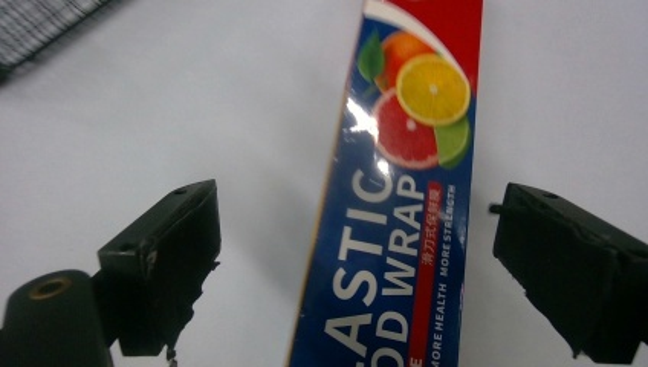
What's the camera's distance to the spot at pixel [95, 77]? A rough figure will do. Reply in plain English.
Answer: Seen from the camera, the spot at pixel [95, 77] lies at a depth of 0.20 m.
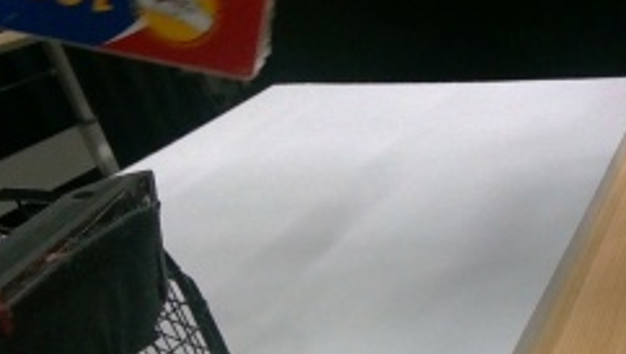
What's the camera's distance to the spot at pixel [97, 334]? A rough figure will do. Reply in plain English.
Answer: Seen from the camera, the spot at pixel [97, 334] lies at a depth of 0.08 m.
